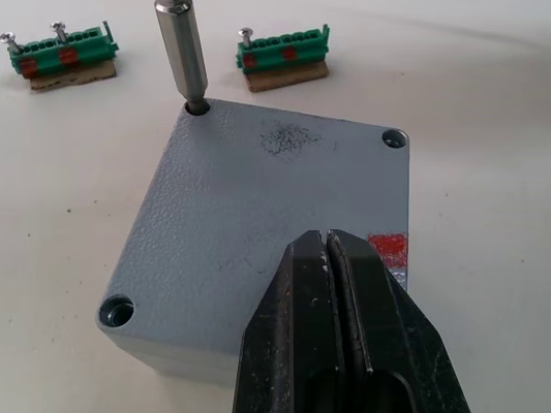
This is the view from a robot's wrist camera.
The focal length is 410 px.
### Is pixel (171, 173) at a shallower depth than pixel (333, 302)?
(A) Yes
(B) No
(B)

### Depth to pixel (181, 336), please.
(A) 0.091 meters
(B) 0.184 meters
(A)

### Depth of pixel (396, 310) from the viewer?
(A) 0.067 meters
(B) 0.045 meters
(A)

### Quick one: depth of pixel (184, 335)?
(A) 0.091 meters
(B) 0.041 meters
(C) 0.061 meters
(D) 0.136 meters
(A)

